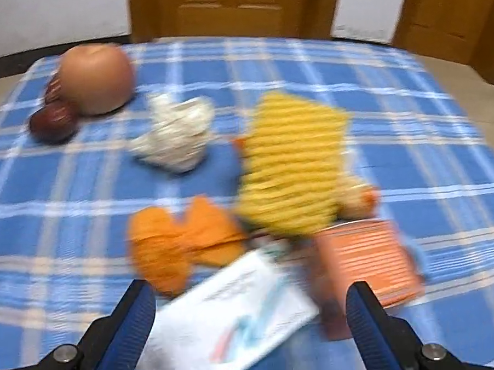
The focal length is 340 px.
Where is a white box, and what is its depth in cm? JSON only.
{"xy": [226, 329], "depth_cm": 14.9}
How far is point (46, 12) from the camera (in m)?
1.176
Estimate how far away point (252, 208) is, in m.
0.180
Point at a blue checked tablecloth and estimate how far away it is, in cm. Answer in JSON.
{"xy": [40, 186], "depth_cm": 22.4}
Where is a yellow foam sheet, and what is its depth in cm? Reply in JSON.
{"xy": [292, 165], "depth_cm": 18.5}
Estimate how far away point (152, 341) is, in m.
0.139
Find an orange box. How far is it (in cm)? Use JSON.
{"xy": [368, 263], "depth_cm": 15.4}
